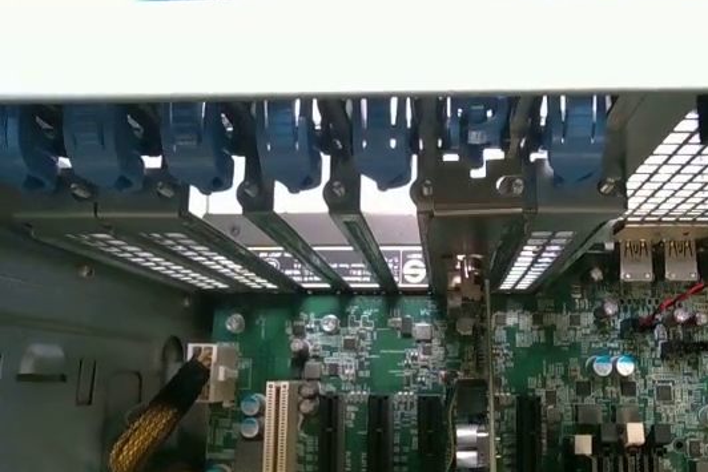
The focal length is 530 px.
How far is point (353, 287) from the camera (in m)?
0.222
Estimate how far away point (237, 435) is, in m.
0.221
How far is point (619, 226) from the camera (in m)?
0.196
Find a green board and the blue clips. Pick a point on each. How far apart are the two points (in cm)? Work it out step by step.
Green board: at (361, 346), depth ≈ 22.6 cm
Blue clips: at (387, 133), depth ≈ 10.8 cm
Offset across the image ≈ 5.6 cm
Depth offset = 22.6 - 10.8 = 11.8 cm
Distance = sqrt(offset across the image^2 + depth offset^2) = sqrt(5.6^2 + 11.8^2) = 13.1 cm
